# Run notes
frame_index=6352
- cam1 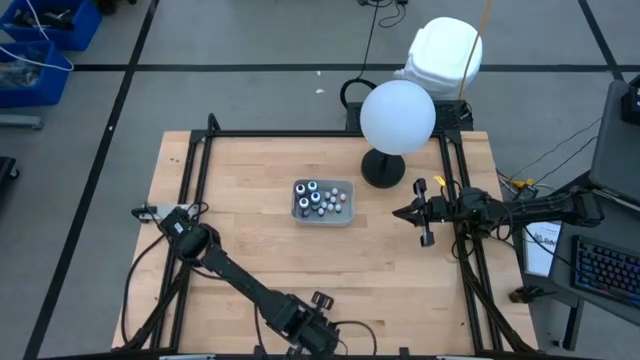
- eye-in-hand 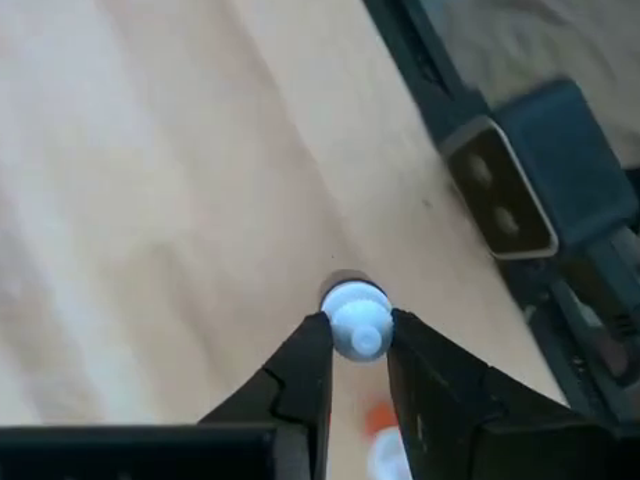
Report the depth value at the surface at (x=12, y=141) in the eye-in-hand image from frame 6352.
~176 millimeters
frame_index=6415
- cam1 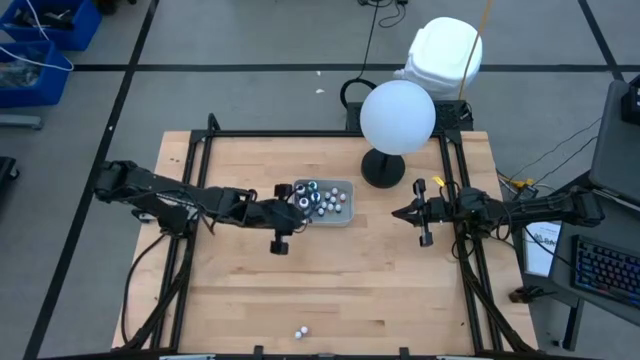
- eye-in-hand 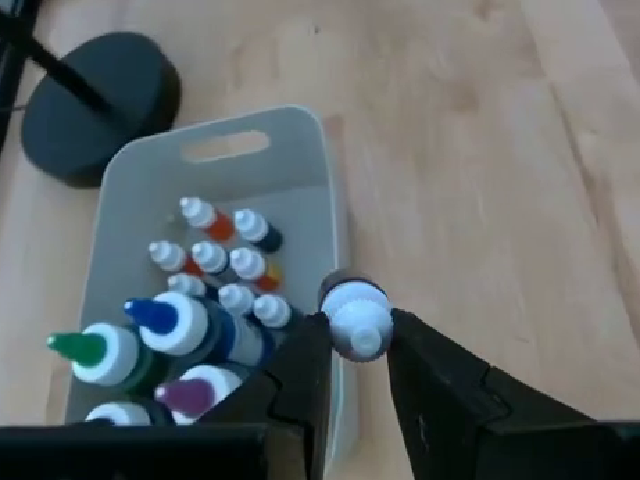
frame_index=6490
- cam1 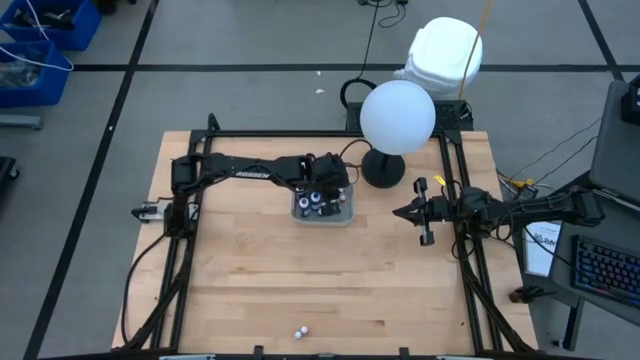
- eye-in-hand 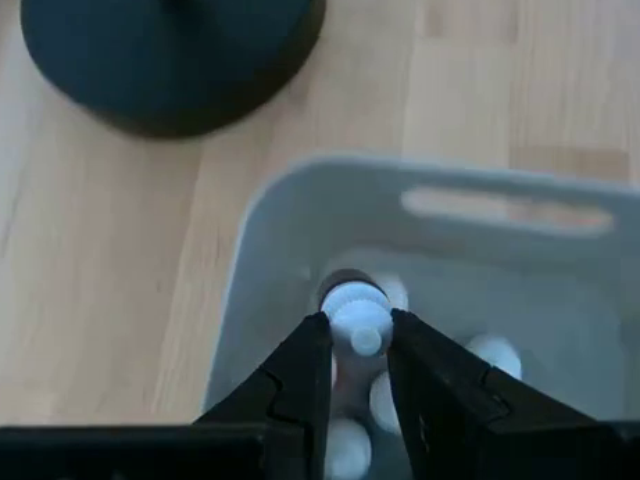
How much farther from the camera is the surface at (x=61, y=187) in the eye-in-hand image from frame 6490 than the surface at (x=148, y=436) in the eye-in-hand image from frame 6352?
183 millimeters
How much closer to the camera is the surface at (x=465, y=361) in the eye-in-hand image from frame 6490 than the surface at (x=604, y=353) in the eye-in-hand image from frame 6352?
91 millimeters
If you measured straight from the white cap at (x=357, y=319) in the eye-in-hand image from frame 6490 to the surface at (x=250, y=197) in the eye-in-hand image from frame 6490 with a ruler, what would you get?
~117 millimeters
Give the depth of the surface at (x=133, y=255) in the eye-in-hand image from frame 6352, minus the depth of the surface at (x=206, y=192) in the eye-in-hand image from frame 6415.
-136 millimeters
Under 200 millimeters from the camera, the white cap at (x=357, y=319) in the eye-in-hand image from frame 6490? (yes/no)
yes
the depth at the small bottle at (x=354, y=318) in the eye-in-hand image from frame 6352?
~103 millimeters
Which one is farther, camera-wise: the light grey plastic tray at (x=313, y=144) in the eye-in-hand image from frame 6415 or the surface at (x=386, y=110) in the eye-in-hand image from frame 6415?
the surface at (x=386, y=110) in the eye-in-hand image from frame 6415
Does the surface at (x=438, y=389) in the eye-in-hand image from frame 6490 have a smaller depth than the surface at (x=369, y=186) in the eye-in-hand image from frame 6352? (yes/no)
yes
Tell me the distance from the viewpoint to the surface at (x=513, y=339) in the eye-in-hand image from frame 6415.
~245 millimeters
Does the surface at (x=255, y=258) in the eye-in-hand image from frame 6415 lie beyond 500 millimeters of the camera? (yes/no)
no
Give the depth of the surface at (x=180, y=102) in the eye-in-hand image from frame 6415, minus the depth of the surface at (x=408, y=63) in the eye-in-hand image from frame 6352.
216 millimeters
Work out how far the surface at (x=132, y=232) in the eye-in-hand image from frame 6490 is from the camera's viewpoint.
~206 millimeters
